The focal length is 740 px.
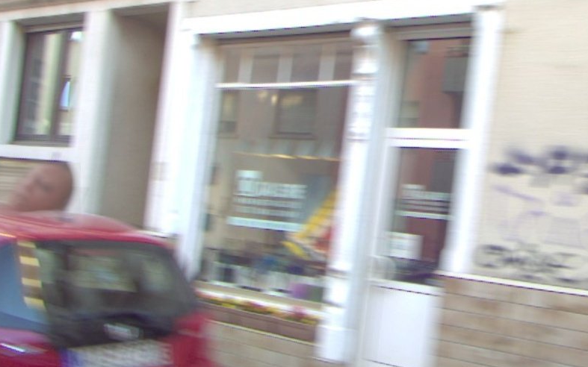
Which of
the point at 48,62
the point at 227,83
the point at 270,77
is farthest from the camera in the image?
the point at 48,62

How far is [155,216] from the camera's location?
8386mm

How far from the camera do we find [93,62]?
9.50 metres

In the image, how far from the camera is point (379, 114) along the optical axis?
676cm

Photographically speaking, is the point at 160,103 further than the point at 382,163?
Yes

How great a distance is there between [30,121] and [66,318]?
26.2 ft

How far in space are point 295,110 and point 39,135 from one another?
10.9ft

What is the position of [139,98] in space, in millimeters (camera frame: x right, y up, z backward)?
(-1823, 966, -9794)

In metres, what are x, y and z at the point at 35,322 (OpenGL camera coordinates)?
(-1.13, -0.61, -3.53)

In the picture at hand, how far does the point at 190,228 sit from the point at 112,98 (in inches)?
85.9

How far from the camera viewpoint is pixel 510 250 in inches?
215

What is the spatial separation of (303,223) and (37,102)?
14.9 ft

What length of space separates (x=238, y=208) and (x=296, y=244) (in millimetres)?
915

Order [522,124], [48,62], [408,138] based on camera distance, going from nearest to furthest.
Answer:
[522,124], [408,138], [48,62]

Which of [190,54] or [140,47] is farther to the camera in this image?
[140,47]

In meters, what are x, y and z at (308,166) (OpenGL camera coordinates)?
(0.21, 0.21, -10.00)

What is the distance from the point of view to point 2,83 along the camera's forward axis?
1089 cm

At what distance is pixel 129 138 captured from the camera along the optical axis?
9705 mm

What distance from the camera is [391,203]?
676cm

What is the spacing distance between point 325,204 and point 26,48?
4.91 meters

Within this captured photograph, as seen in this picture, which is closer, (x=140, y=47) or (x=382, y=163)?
(x=382, y=163)

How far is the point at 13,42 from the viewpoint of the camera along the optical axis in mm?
10954

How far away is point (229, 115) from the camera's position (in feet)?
28.8
